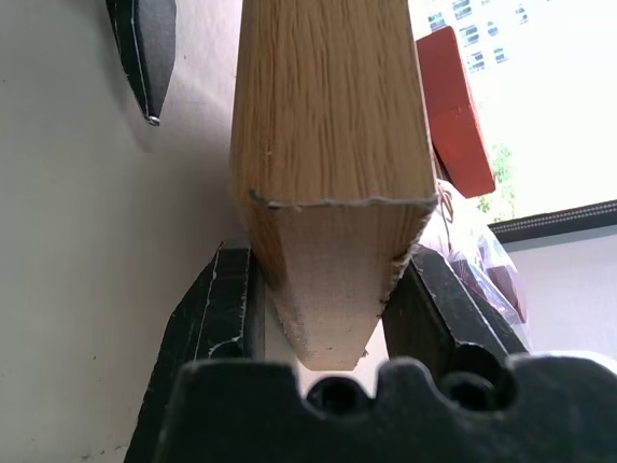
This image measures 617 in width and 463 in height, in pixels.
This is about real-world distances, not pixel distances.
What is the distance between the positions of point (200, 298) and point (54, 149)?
2.47 inches

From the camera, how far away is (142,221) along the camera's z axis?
126 millimetres

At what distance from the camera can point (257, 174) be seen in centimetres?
6.4

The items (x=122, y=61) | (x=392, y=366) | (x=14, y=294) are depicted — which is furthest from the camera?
(x=122, y=61)

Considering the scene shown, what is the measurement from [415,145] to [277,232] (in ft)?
0.08

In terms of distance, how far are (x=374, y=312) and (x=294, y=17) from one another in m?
0.07

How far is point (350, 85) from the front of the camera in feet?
0.23

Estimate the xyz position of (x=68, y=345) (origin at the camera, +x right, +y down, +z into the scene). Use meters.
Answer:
(-0.056, 0.027, 0.096)

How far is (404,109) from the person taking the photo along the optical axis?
6.7 cm

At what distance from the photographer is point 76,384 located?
0.314ft

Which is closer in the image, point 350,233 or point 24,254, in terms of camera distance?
point 350,233

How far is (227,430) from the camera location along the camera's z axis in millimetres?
52

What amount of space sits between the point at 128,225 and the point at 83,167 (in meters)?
0.02

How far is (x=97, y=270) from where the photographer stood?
0.353 ft

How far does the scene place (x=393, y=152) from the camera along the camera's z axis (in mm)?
64

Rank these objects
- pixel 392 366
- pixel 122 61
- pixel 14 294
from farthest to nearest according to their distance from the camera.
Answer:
pixel 122 61, pixel 14 294, pixel 392 366

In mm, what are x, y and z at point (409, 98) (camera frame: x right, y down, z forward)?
(16, -21, 68)

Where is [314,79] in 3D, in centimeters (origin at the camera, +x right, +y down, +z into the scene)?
(0.1, -2.5, 7.0)

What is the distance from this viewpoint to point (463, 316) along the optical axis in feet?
0.23

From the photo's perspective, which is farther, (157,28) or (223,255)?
(157,28)

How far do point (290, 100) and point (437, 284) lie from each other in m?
0.04

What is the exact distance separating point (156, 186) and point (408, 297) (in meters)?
0.09

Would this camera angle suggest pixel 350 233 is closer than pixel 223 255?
Yes
